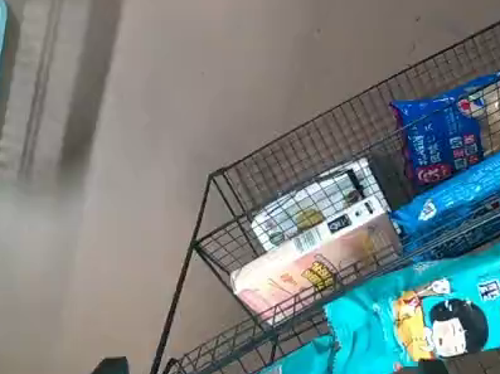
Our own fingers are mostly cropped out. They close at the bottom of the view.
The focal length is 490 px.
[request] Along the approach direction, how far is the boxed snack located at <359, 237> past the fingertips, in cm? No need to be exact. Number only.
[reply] 28
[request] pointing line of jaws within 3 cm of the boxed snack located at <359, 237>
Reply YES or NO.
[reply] NO.
